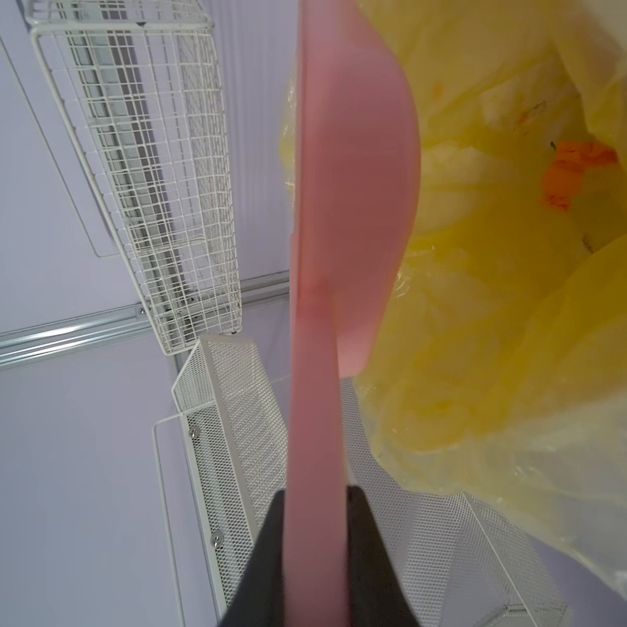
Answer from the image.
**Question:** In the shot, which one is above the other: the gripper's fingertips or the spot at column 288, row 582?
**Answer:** The gripper's fingertips appear above the spot at column 288, row 582 in the shot.

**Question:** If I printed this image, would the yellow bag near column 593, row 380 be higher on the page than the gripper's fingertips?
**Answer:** Yes.

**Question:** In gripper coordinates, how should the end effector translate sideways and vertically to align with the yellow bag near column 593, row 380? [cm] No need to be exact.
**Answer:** Go 8 cm to the right and 3 cm up.

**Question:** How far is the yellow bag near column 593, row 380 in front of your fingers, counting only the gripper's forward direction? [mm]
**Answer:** About 16 mm.

